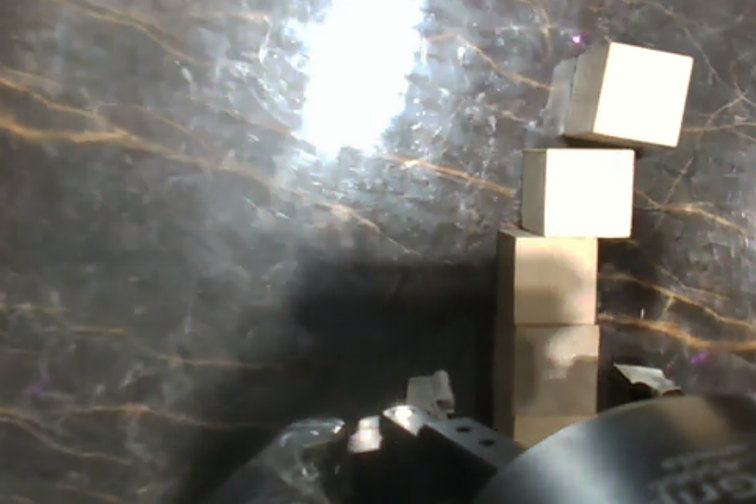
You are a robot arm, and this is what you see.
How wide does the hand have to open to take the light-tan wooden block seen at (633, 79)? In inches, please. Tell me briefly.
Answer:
Something like 1.5 inches.
